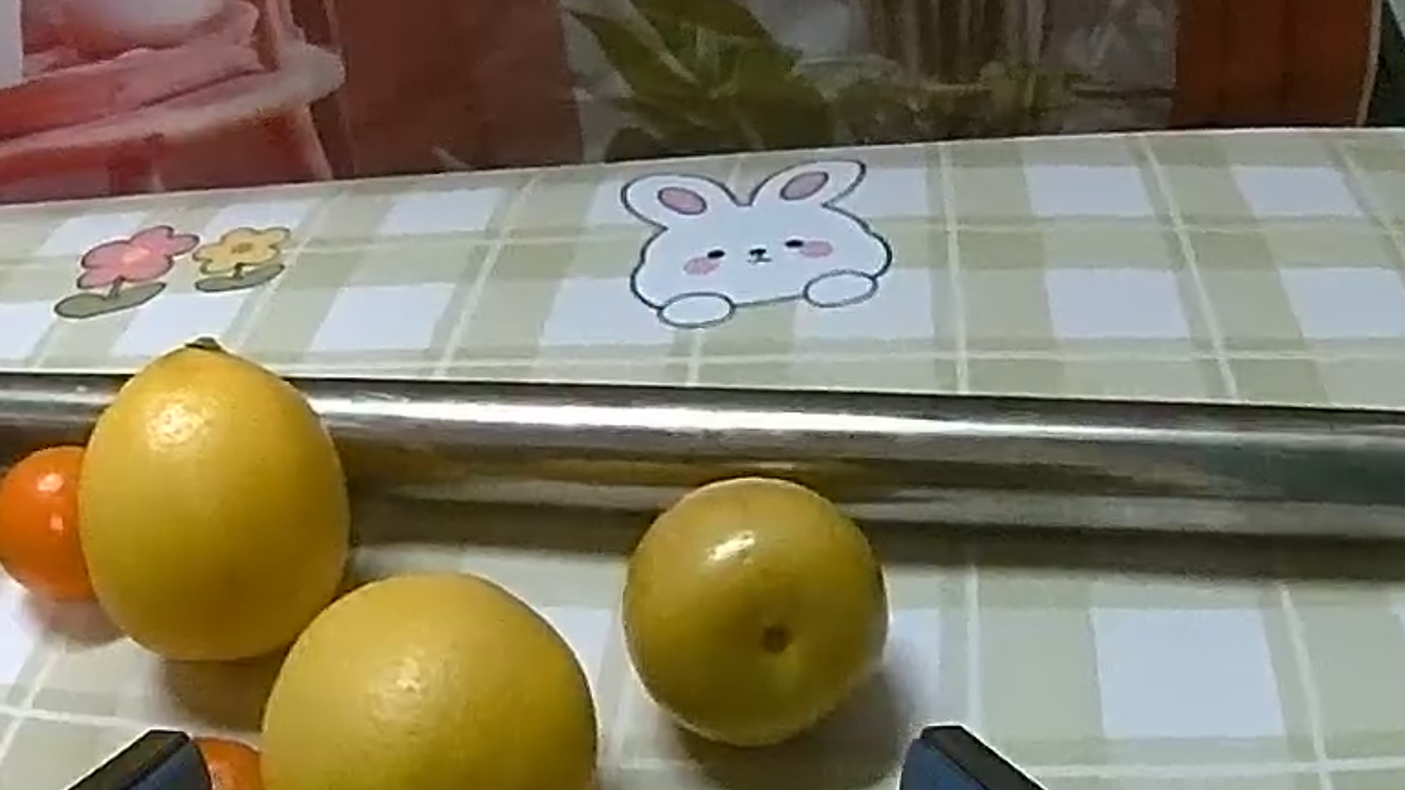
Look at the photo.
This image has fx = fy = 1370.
**Question:** Is there more horizontal room between the round yellow citrus and the left edge of the photo than between it and the right edge?
**Answer:** no

**Question:** In a mirror-image copy of the picture, is the round yellow citrus farther left than the yellow-green fruit located at [753, 607]?
**Answer:** no

